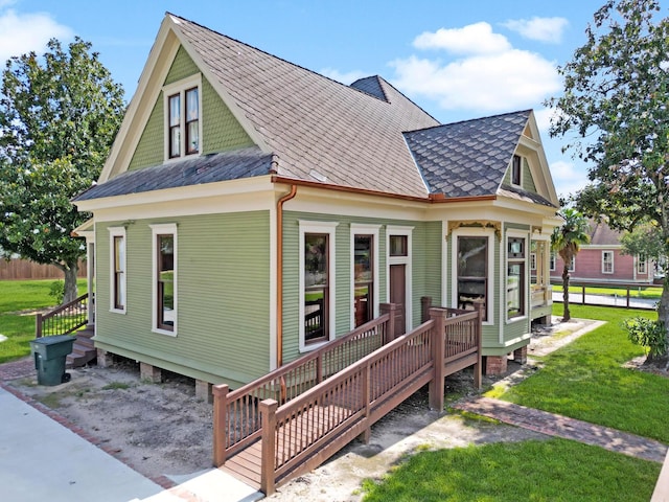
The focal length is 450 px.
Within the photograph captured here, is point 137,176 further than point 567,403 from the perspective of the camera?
Yes

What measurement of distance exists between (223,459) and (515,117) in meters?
10.8

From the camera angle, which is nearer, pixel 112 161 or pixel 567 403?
pixel 567 403

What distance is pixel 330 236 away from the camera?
8.37m

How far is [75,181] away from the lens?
761 inches

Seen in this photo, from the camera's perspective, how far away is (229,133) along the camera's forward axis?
8906 mm

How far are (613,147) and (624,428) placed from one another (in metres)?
6.97

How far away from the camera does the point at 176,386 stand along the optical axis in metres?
9.79

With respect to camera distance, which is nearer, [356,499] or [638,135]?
[356,499]

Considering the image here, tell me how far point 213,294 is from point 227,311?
0.50 meters

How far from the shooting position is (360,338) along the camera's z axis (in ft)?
28.7

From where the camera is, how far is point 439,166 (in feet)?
38.1

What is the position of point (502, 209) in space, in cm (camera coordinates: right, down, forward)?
(389, -96, 1034)

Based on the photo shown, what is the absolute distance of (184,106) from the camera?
9.91 meters

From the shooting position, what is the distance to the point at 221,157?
28.9 feet

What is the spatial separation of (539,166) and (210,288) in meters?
9.59

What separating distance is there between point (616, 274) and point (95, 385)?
41.4m

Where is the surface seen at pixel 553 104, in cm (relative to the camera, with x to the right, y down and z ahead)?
(618, -415, 1261)

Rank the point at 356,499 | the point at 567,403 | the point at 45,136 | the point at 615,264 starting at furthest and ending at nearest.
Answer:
the point at 615,264
the point at 45,136
the point at 567,403
the point at 356,499

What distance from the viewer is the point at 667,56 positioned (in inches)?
427

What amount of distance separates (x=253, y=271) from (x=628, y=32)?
1108cm

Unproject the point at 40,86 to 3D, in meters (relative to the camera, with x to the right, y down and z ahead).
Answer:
(-13.25, -7.41, 20.11)

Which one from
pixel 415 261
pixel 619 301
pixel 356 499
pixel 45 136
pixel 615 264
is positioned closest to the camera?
pixel 356 499
